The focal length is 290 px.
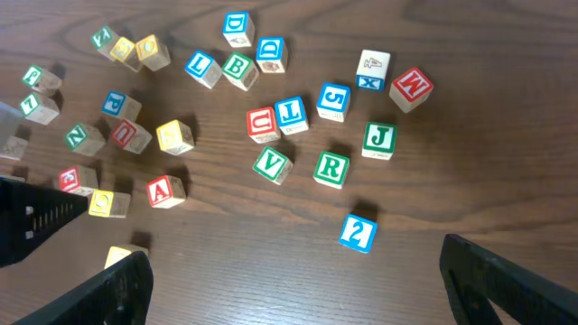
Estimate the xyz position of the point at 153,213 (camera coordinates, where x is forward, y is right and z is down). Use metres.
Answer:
(0.365, -0.165, 0.066)

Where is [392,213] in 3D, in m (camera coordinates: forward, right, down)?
(0.305, 0.111, 0.055)

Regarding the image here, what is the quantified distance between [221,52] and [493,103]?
329 mm

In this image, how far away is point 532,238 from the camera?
0.273 meters

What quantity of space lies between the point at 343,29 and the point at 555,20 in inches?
8.77

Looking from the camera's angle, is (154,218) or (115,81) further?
(115,81)

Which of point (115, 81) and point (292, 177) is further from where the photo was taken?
point (115, 81)

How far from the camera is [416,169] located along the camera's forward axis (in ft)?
1.012

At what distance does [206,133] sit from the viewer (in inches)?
14.68

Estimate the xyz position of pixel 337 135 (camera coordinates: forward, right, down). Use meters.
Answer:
(0.335, 0.058, -0.029)

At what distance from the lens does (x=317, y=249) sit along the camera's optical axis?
31.3cm

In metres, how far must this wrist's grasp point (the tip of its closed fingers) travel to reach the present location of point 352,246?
0.199

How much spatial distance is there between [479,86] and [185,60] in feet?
1.194

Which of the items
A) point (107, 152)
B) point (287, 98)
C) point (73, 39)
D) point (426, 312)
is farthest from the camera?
point (73, 39)

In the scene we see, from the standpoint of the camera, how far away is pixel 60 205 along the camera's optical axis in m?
0.267

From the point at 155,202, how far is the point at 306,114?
202 millimetres

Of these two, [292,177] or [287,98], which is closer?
[292,177]

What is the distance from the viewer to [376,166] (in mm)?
318

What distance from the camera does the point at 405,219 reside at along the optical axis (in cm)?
30.0

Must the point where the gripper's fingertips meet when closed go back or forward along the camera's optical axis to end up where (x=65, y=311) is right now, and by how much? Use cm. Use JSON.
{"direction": "back", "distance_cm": 3.3}

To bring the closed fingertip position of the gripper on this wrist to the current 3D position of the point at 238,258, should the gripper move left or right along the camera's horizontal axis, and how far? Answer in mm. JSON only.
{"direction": "left", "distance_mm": 53}

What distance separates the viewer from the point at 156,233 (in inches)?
14.11

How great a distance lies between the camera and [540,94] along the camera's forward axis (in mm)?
298

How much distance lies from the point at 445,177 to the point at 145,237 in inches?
13.86

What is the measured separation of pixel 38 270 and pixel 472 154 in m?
0.549

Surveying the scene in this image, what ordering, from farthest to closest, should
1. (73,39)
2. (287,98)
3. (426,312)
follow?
(73,39) > (287,98) > (426,312)

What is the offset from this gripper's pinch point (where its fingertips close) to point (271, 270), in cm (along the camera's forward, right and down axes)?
(22.4, -1.6, 8.5)
